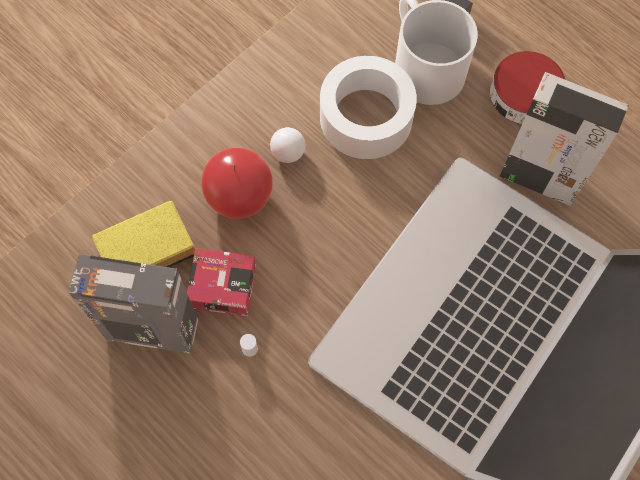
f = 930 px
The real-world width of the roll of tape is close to 10.9 cm.
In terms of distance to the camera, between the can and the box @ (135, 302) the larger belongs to the can.
